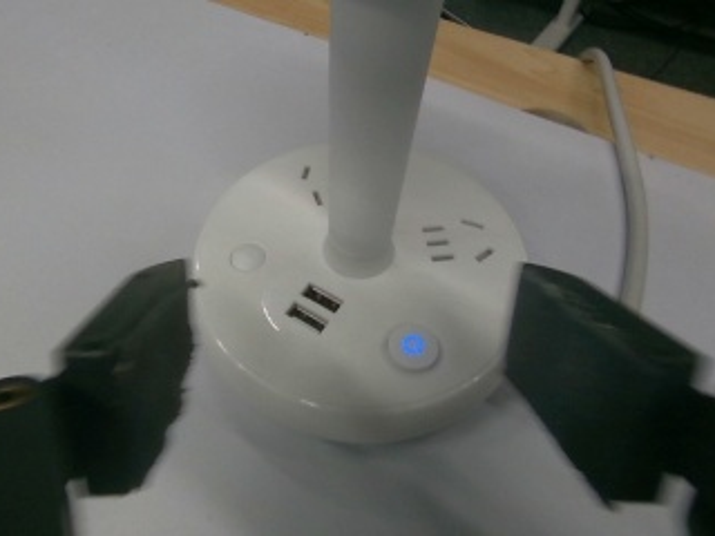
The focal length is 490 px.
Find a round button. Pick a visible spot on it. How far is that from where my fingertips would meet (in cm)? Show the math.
Where the fingertips would meet: at (339, 296), depth ≈ 11.2 cm
Round button: at (412, 340), depth ≈ 14.7 cm
Ahead = object depth − fingertip depth = 14.7 − 11.2 = 3.5 cm
Right of the fingertips ≈ 2.5 cm
Down from the fingertips ≈ 1.6 cm
Distance = √(ahead² + right² + down²) = √(3.5² + 2.5² + 1.6²) = 4.6 cm
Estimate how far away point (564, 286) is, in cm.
8.4
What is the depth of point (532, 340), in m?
0.087
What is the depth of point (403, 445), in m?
0.158
